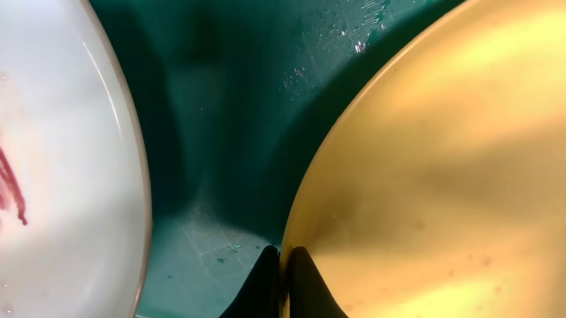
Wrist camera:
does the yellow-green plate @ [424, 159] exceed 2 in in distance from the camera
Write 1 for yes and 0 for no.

1

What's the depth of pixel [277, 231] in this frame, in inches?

Relative to the camera, pixel [277, 231] sits at a depth of 4.0 in.

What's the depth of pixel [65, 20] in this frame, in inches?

The camera's distance to pixel [65, 20] comes out to 2.9 in.

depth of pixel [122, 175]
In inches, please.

Along the camera's viewing axis, pixel [122, 175] is 3.4 in out.

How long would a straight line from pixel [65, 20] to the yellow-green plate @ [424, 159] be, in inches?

Measured in 3D, the distance from pixel [65, 20] to the yellow-green plate @ [424, 159] is 4.3 in.

